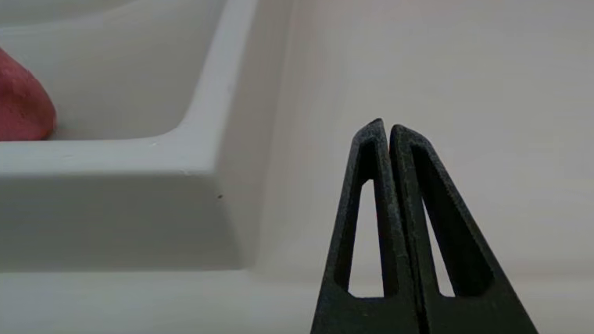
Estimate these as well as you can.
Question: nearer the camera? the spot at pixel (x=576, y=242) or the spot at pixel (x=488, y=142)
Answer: Pretty sure it's the spot at pixel (x=576, y=242).

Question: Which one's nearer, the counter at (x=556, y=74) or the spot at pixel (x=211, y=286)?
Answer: Pretty sure it's the spot at pixel (x=211, y=286).

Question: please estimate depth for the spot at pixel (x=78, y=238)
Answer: Estimated at 0.195 m.

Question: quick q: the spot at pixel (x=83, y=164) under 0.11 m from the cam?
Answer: no

